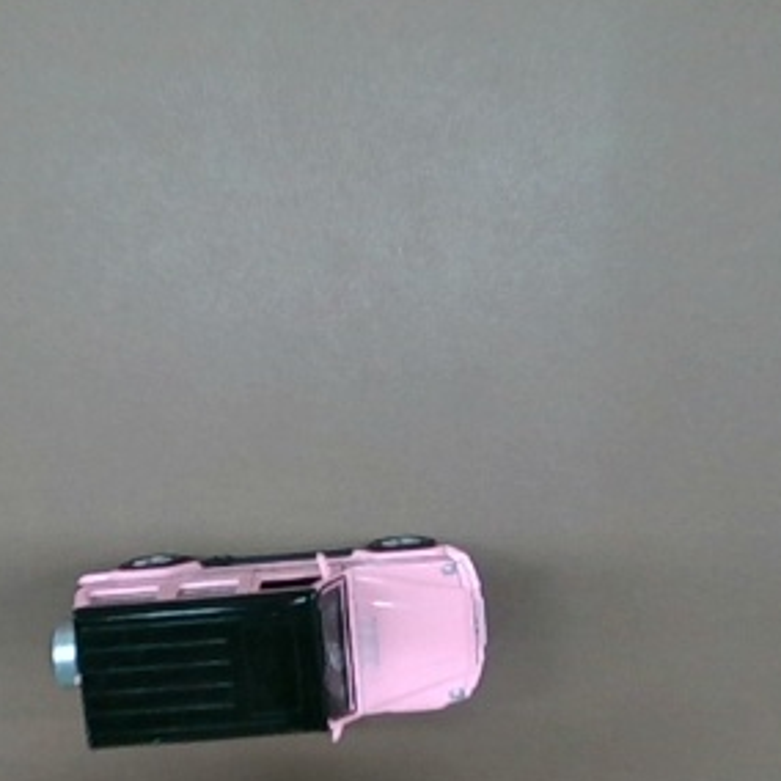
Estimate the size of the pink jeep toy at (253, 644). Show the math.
Real size ≈ 13.1 cm
Endpoints: (53, 659), (483, 629)
Apparent size = √((483 - 53)² + (659 - 629)²) = 431 px
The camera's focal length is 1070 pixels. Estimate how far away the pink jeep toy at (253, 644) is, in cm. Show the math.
Distance = focal length × real size / apparent size = 1070 × 13.1 / 431 = 32.5 cm
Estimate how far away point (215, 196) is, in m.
0.331
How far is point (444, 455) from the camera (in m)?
0.343
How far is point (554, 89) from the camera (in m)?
0.324
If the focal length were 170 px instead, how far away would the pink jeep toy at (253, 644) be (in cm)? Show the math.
Distance = focal length × real size / apparent size = 170 × 13.1 / 431 = 5.2 cm
